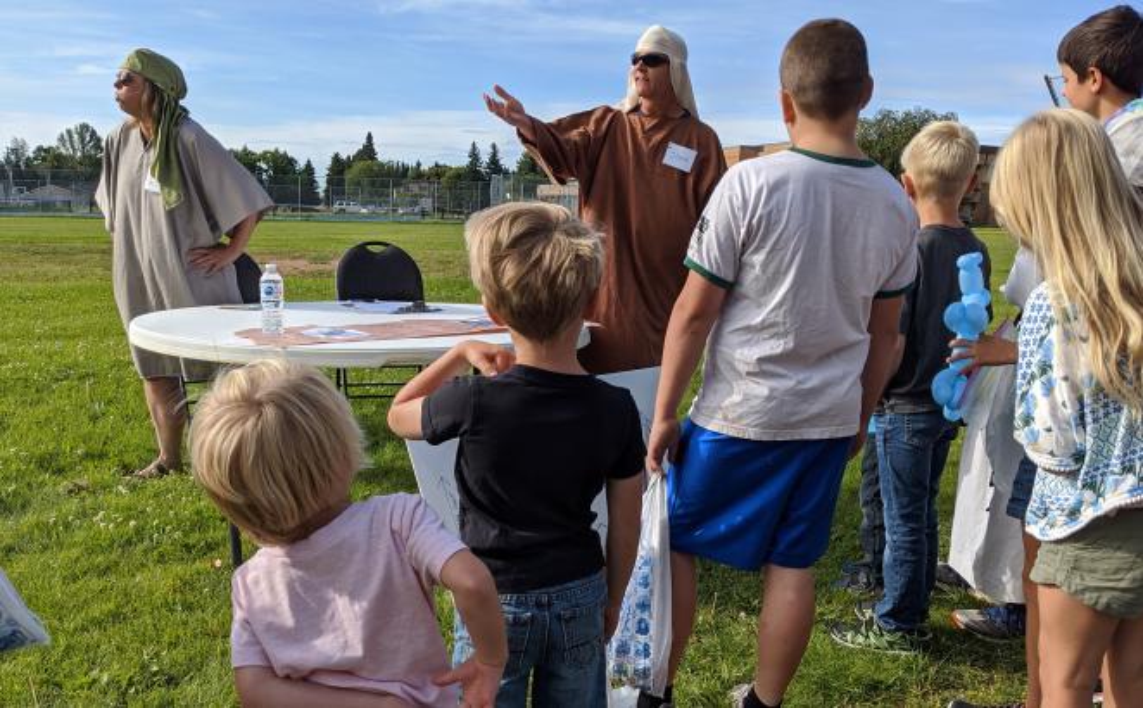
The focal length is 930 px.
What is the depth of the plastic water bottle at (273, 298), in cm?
346.3
